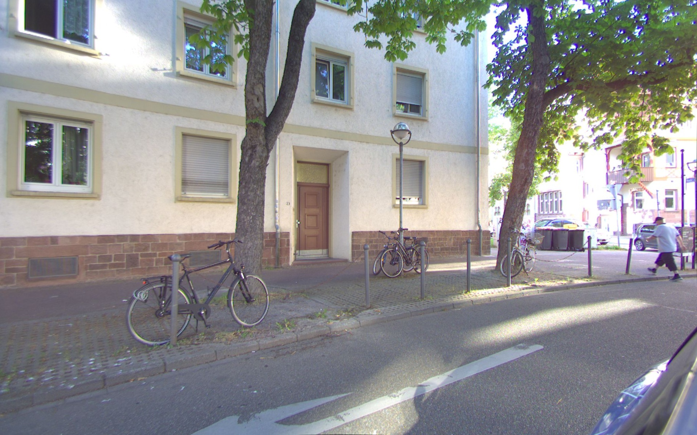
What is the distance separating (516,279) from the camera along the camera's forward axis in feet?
27.8

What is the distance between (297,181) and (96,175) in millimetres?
5270

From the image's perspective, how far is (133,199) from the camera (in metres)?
8.27

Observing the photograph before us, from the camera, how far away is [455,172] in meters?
13.2

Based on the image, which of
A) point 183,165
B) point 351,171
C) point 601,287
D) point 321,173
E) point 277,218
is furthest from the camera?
point 321,173

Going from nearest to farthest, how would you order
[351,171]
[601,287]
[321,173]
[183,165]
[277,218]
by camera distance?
[601,287], [183,165], [277,218], [351,171], [321,173]

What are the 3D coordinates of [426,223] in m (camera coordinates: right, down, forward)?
(2.92, 0.34, 12.74)

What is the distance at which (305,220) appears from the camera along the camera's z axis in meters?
11.5

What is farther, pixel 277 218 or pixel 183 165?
pixel 277 218

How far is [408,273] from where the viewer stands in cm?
907

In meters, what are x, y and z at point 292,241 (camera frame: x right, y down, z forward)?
(-1.49, 0.81, 10.49)

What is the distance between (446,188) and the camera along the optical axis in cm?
1309

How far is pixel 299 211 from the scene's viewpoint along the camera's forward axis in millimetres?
11427

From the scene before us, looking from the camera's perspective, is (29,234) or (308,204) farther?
(308,204)

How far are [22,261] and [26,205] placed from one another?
106 cm

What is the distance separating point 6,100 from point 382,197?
9.43 m

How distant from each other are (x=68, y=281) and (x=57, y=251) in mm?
634

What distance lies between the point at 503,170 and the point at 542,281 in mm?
27814

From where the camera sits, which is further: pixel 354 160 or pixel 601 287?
pixel 354 160

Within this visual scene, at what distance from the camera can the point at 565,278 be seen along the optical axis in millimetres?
8567

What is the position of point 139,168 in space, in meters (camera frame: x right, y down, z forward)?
(-4.74, -1.01, 8.37)

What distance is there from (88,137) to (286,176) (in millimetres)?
4724

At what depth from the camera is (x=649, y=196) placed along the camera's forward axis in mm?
33876
